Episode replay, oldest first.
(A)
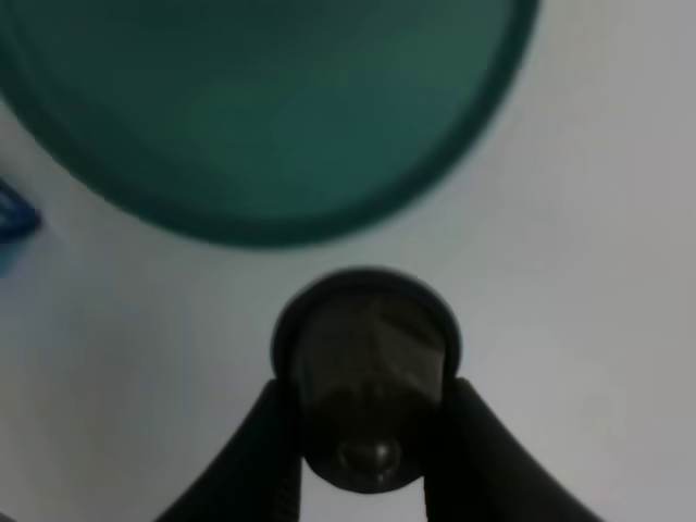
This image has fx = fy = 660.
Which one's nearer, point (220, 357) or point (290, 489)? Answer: point (290, 489)
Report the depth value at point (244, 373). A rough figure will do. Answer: roughly 318 mm
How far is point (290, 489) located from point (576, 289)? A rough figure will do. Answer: roughly 241 mm
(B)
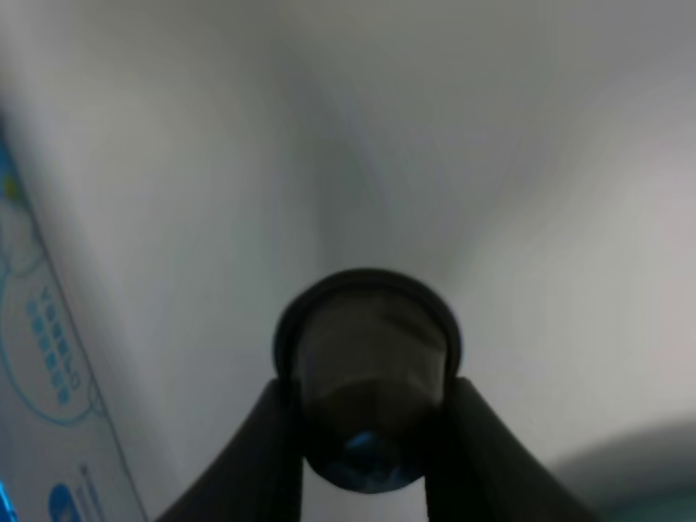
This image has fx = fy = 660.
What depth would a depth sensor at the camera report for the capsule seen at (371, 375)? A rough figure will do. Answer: roughly 97 mm
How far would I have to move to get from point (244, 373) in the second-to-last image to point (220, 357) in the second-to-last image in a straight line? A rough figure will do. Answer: roughly 14 mm
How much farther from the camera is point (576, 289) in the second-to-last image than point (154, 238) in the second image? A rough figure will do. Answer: 151 mm
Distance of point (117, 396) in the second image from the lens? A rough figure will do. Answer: roughly 169 mm
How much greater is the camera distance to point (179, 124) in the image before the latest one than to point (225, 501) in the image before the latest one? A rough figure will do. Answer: roughly 221 mm
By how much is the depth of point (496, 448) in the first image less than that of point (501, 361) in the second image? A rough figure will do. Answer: 71 mm
